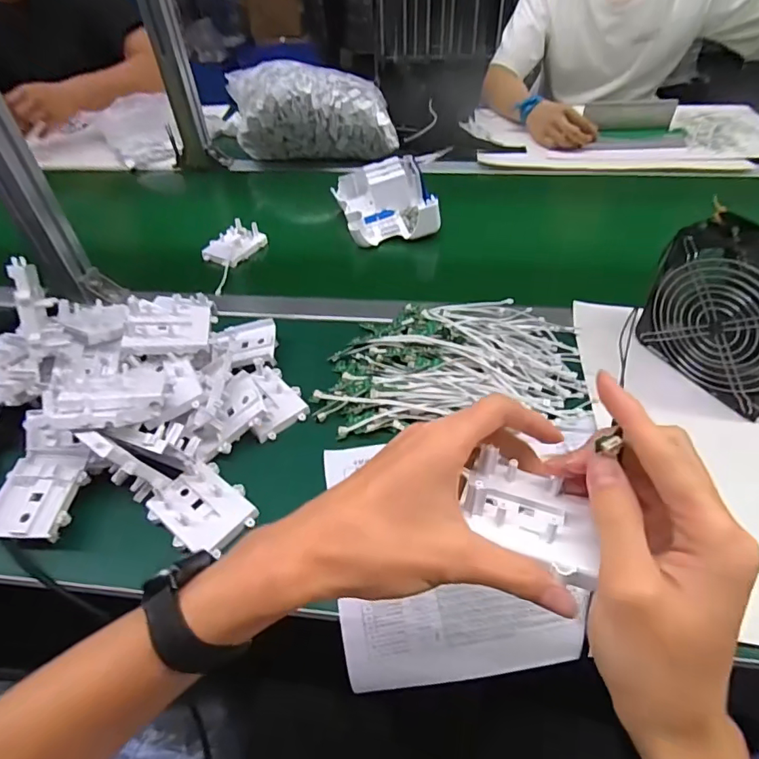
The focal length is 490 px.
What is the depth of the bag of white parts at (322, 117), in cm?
95.2
